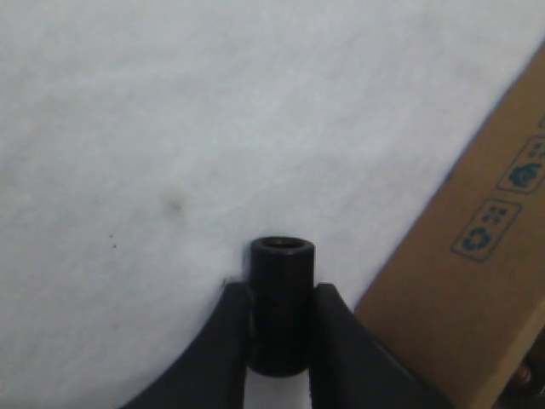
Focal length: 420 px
Tell me how far into the scene the black sleeve @ (282, 303) sits, measured from the camera.
1: 4 inches 2: 3 inches
Answer: 1
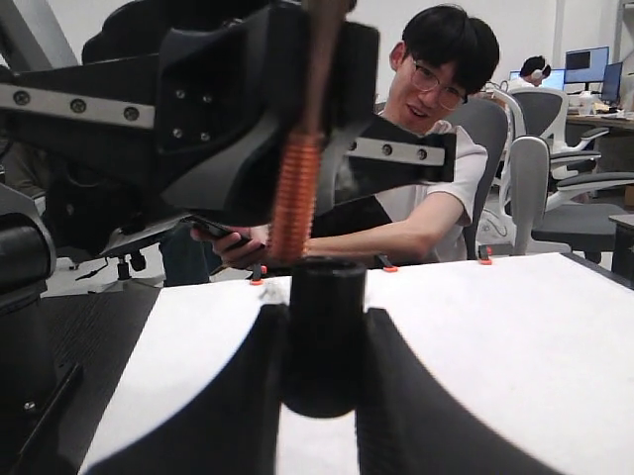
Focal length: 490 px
Tell me how far into the scene the sleeve @ (318, 336) sits, measured from the camera.
1: 7 inches 2: 20 inches 3: 12 inches 4: 4 inches
Answer: 4
